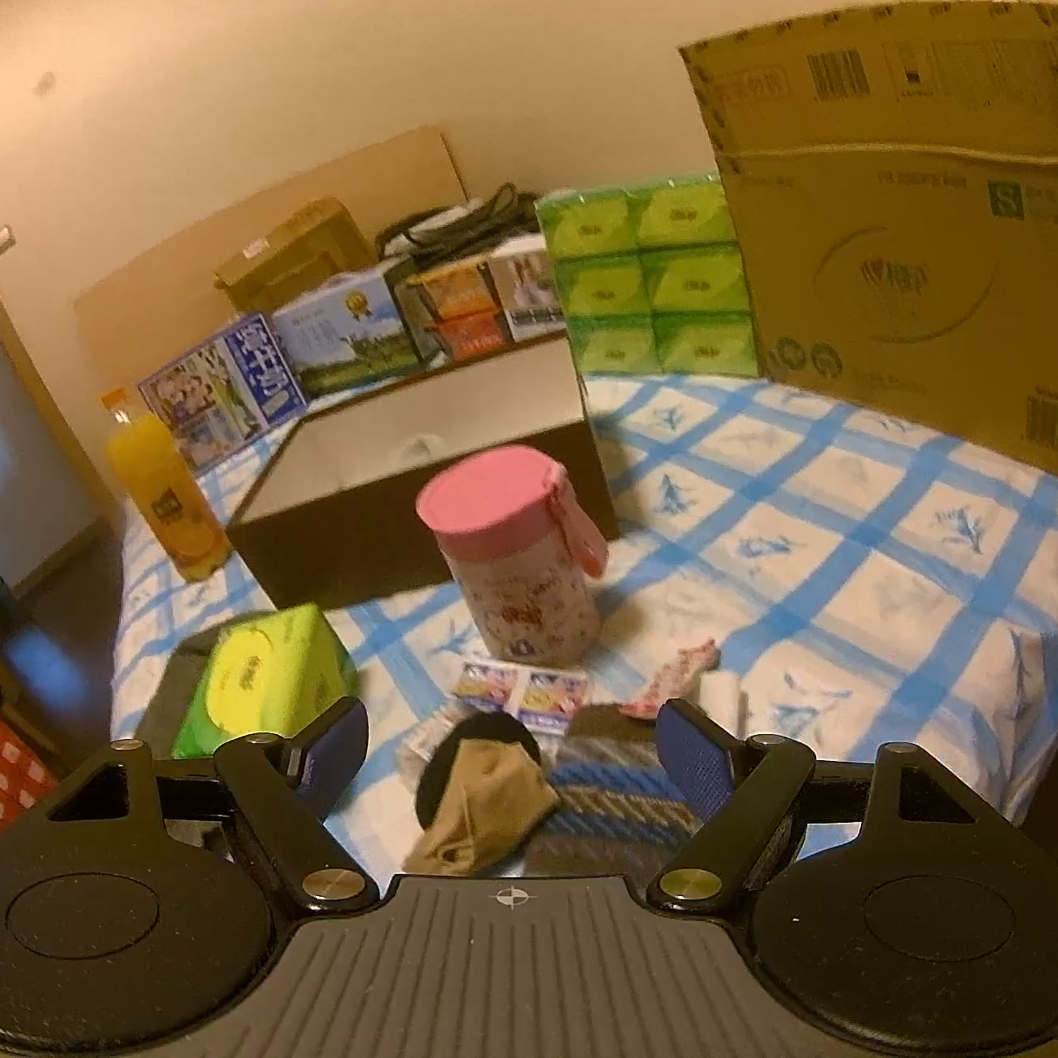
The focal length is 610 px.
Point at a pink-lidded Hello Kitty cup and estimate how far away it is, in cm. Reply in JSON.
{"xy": [519, 545], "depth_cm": 36.6}
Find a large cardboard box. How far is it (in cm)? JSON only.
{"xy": [330, 531], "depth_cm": 51.1}
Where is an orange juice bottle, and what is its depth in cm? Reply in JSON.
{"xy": [148, 465], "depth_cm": 64.4}
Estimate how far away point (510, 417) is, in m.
0.70
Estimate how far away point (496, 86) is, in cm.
137.7
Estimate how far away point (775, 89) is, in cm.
38.3
